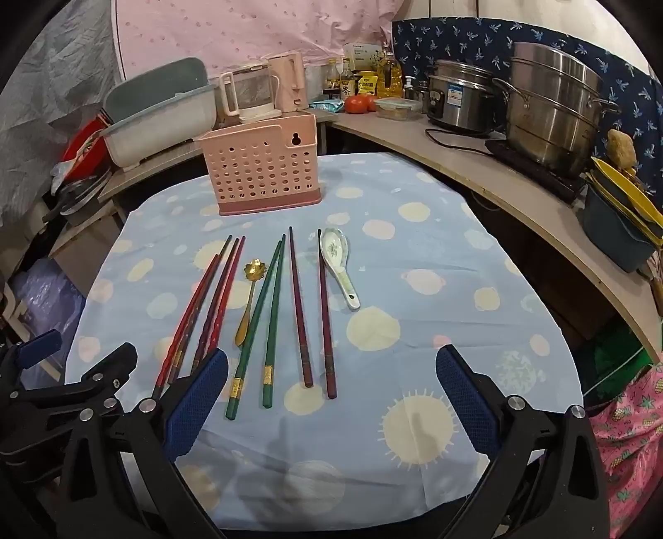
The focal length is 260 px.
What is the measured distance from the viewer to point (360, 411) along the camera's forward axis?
0.195 meters

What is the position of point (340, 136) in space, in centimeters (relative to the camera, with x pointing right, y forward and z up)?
(2.7, 84.7, 52.8)

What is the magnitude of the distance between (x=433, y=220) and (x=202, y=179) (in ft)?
1.811

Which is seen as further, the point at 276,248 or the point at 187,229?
the point at 187,229

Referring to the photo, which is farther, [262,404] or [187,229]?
[187,229]

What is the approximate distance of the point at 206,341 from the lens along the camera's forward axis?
9.66 inches

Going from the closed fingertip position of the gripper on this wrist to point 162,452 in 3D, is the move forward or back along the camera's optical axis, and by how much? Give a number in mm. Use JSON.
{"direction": "back", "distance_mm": 85}

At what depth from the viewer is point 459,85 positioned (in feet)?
1.869

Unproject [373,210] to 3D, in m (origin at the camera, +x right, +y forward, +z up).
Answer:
(0.064, 0.405, 0.111)

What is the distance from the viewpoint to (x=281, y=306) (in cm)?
27.7

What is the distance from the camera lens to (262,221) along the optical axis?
398 millimetres

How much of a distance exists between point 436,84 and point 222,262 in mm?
856

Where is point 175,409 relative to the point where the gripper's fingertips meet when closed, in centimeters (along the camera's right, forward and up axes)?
(-5.2, -6.6, -0.5)

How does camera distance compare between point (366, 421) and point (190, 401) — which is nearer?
point (190, 401)

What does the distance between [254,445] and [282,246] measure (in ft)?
0.826

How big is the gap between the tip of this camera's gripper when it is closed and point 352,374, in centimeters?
10.4

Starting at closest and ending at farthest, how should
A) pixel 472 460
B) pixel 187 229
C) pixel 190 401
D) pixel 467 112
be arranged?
1. pixel 190 401
2. pixel 472 460
3. pixel 187 229
4. pixel 467 112

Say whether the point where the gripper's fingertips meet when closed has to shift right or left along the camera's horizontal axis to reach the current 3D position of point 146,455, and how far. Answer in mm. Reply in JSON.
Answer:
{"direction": "left", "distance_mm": 50}

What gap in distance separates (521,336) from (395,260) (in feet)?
0.608

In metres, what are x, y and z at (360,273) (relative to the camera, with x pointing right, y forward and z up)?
(0.032, 0.307, 0.006)

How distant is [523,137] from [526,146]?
26 mm

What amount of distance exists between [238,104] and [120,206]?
0.530 m

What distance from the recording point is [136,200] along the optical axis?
2.027 ft

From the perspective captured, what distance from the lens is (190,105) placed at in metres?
0.563

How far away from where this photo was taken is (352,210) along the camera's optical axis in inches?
15.96

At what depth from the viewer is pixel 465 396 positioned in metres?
0.079

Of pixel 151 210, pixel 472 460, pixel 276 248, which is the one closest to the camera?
pixel 472 460
